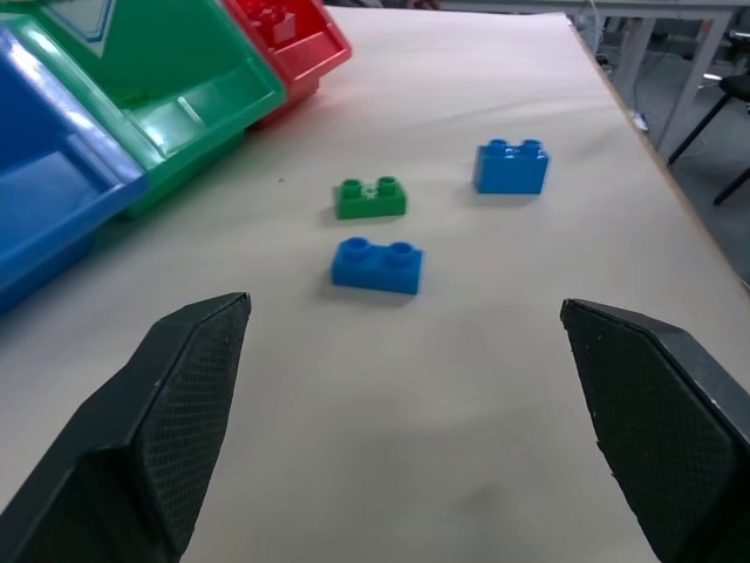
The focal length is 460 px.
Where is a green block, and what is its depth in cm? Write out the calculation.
Location: (360, 199)
Edges: (335, 199), (405, 196)
Size in the image = √((405 - 335)² + (199 - 196)²) = 70 px
True size ≈ 3.2 cm
Depth = focal length × true size / size in the image = 460 × 3.2 / 70 = 21.0 cm
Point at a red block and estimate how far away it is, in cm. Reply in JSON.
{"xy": [295, 34], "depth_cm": 32.1}
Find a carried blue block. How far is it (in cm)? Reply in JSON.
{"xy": [68, 176], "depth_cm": 15.0}
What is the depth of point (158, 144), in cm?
18.3
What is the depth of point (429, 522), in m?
0.102
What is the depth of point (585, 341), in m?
0.094
